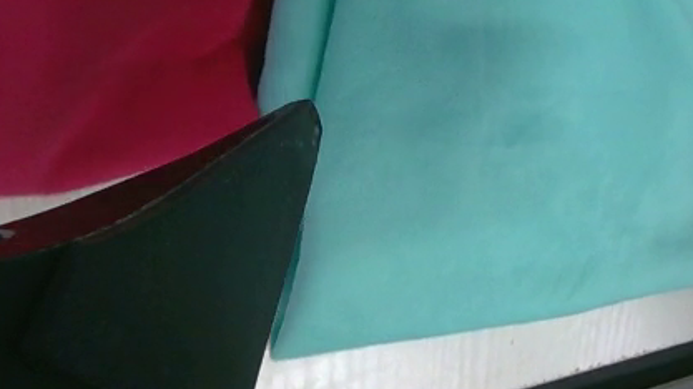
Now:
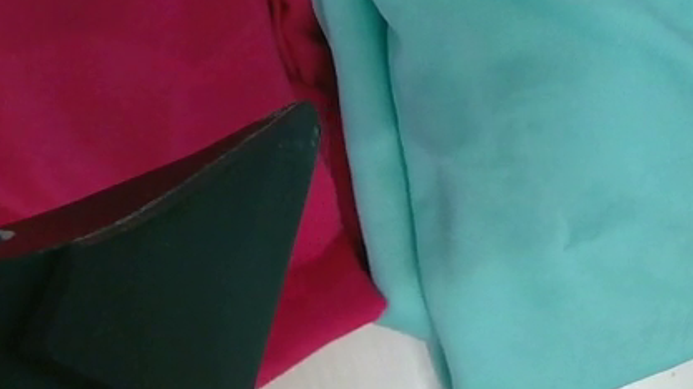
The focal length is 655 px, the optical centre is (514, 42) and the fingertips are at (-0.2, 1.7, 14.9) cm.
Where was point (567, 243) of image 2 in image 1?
[482, 139]
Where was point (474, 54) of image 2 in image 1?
out of view
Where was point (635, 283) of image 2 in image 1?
[529, 211]
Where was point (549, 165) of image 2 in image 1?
[492, 43]
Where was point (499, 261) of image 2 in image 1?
[406, 130]
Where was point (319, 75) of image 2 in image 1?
out of view
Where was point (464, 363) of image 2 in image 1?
[324, 246]
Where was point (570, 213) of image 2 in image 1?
[495, 108]
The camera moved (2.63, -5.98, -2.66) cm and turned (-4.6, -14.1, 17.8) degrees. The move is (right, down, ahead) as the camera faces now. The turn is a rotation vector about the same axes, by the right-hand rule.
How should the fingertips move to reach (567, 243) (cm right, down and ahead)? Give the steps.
In image 1: (482, 139)
Lens distortion: small
With the camera's turn undone = (482, 139) rotated by (4.6, 14.1, -17.8) degrees = (666, 68)
Shift in y = 68 - 243 = -175 px
Pixels from centre = 68 - 42 = 26 px
Depth = (focal length * move down - pixels from centre * move ahead) / shift = (655 * (-5.98) - 26 * (-2.66)) / (-175) = (-3916.9 - (-69.16)) / (-175) = -3847.74 / (-175) = 22.0 cm
Right of the camera = (x - centre x) * depth / focal length = (567 - 514) * 22.0 / 655 = 1.8 cm
Down from the camera = (y - centre y) * depth / focal length = (243 - 42) * 22.0 / 655 = 6.8 cm
Offset = (right, down, depth) - fingertips = (1.8, 6.8, 22.0) - (-0.2, 1.7, 14.9) = (2.0, 5.1, 7.1) cm
Would the fingertips close on that exact spot? no
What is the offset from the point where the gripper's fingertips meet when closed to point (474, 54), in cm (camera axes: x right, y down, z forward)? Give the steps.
In image 1: out of view, so can't triangulate
Depth by eye ~ 19.8 cm
Right of the camera = (x - centre x) * depth / focal length = (474 - 514) * 19.8 / 655 = -1.2 cm
Down from the camera = (y - centre y) * depth / focal length = (54 - 42) * 19.8 / 655 = 0.4 cm
Offset = (right, down, depth) - fingertips = (-1.2, 0.4, 19.8) - (-0.2, 1.7, 14.9) = (-1.0, -1.3, 4.9) cm
Would the fingertips close on that exact spot? no
